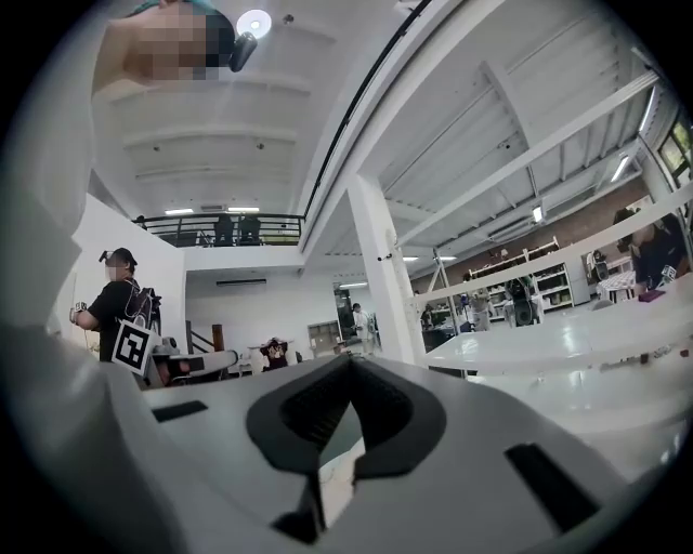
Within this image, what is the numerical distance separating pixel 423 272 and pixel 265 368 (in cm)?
496.5

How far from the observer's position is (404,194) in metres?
2.176

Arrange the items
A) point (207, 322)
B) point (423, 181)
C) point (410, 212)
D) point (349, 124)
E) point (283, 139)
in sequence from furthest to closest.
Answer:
point (283, 139), point (207, 322), point (410, 212), point (423, 181), point (349, 124)

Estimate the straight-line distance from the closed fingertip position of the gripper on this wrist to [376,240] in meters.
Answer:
1.172

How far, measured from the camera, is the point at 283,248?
3.437 metres

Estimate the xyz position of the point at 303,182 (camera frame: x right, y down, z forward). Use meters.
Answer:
(-1.325, -2.573, 4.093)

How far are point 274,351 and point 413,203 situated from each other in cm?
348.5

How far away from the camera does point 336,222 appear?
2.253 m

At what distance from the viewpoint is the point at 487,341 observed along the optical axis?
901mm

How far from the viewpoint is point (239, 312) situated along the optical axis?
3675 millimetres

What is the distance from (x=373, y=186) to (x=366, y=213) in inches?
14.30

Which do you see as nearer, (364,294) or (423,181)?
(423,181)

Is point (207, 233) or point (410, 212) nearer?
point (410, 212)

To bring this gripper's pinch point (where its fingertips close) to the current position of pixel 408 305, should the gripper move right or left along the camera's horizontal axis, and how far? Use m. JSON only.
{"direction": "right", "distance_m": 0.407}

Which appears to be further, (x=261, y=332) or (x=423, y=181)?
(x=261, y=332)

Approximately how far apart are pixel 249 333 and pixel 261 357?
698 mm

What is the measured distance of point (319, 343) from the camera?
430.7cm

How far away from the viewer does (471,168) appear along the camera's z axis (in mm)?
1682

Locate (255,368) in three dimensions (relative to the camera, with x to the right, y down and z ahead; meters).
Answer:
(-2.276, 2.202, 3.233)

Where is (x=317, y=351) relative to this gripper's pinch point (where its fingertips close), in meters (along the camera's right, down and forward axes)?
(-0.922, 2.039, 4.115)

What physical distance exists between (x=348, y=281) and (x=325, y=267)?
0.960 metres

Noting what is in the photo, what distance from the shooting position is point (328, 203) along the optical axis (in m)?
1.991

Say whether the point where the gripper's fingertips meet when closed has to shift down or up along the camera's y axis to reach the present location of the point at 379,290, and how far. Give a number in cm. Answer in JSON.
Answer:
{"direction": "down", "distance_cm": 6.2}

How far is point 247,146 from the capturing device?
3514 mm

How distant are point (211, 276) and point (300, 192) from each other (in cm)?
341.6

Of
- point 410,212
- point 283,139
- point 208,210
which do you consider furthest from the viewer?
point 208,210

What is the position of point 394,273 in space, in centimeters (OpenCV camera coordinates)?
(32.1, -1.4, 119.8)
